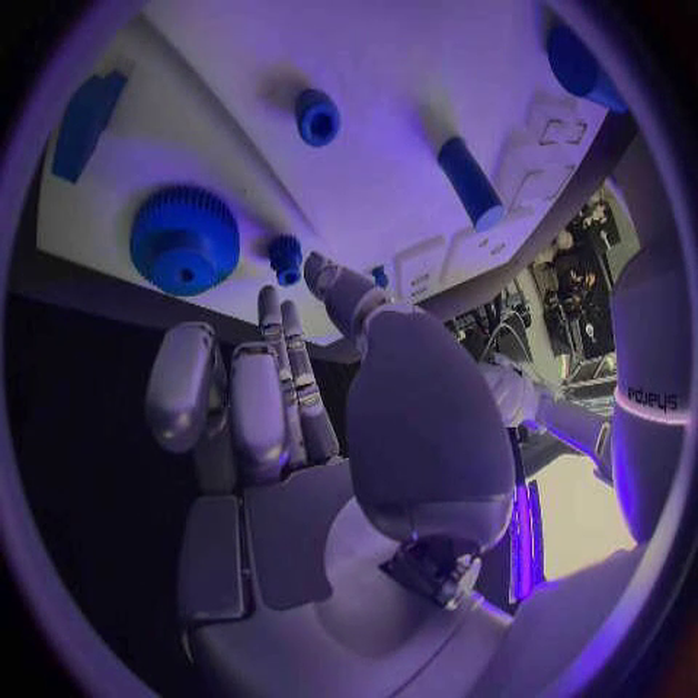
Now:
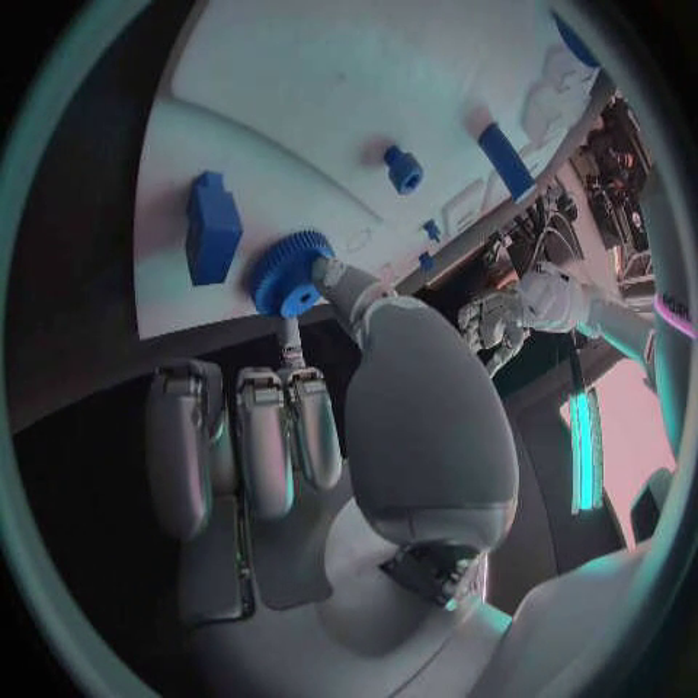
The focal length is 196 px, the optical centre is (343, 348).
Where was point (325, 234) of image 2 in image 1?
[234, 213]
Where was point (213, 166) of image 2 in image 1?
moved
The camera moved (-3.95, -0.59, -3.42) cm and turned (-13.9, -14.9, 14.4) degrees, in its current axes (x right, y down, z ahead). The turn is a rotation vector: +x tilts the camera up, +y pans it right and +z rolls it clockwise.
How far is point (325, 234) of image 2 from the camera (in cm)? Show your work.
Match in image 1: (234, 213)
Lens distortion: too large to triangulate
Depth ≈ 12.0 cm
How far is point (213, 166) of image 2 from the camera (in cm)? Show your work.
Match in image 1: it moved, so can't triangulate
Depth ≈ 4.6 cm
